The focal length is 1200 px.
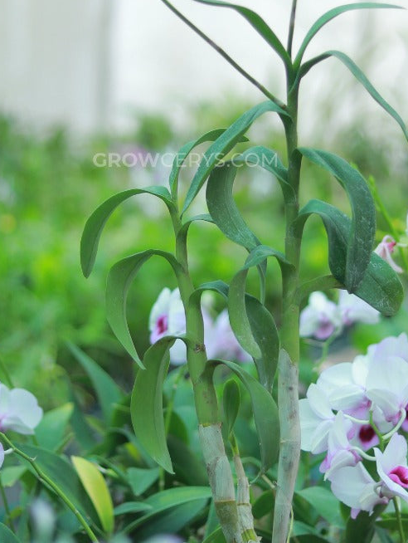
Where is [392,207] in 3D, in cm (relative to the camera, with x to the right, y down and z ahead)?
(60, -20, 382)

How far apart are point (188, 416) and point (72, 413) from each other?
17 cm

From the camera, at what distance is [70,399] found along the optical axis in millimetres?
2218

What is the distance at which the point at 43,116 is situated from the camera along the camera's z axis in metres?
7.23

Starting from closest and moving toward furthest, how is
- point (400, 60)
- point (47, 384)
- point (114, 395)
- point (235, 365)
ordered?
point (235, 365), point (114, 395), point (47, 384), point (400, 60)

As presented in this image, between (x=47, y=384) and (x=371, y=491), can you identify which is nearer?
(x=371, y=491)

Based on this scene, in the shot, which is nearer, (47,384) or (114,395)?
(114,395)

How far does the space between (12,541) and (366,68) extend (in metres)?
5.32

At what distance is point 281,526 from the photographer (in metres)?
1.05

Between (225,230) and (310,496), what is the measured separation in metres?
0.39

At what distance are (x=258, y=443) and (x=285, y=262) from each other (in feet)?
1.53

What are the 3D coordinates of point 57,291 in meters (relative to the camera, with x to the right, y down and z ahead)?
(-0.35, 0.05, 2.87)

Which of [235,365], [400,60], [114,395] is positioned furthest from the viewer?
[400,60]

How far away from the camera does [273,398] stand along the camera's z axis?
1072 millimetres

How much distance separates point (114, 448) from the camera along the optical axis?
5.08 ft

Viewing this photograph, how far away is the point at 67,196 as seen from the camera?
4.20 metres

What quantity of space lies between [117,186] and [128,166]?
0.32 meters

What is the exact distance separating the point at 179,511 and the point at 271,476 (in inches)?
4.2

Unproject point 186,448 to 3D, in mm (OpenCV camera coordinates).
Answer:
(-21, 208, 1449)

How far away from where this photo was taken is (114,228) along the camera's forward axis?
379cm

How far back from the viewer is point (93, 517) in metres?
1.36

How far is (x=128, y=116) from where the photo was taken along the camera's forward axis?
23.8 ft

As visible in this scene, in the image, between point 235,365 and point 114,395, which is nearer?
point 235,365
